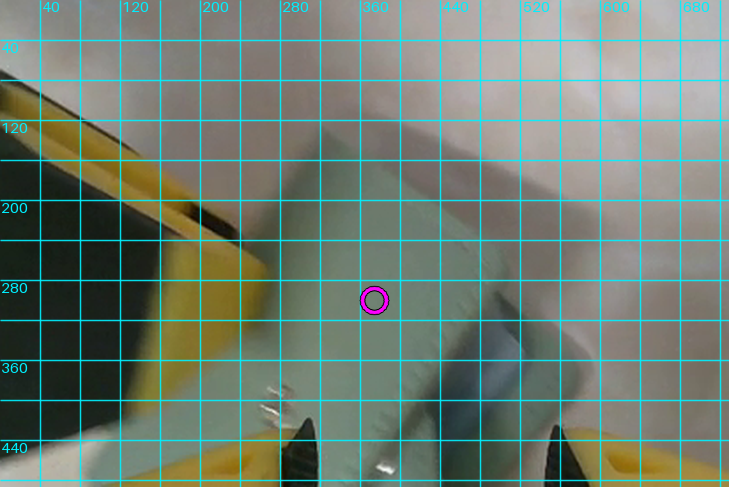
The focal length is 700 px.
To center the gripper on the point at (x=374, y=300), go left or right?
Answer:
Left.
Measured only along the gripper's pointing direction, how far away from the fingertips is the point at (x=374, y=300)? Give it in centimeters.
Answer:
Around 4.6 centimeters to go.
